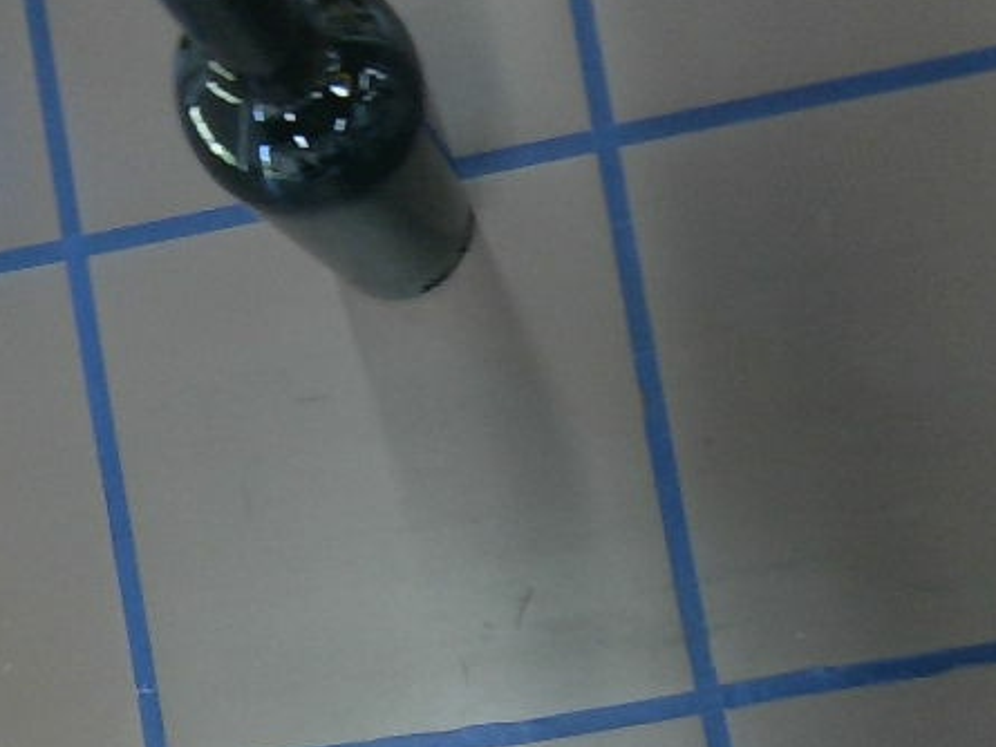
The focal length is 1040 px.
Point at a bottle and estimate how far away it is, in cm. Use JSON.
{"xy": [296, 63], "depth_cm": 25.6}
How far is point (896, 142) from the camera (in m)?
0.43
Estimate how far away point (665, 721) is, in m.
0.44
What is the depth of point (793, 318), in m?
0.43
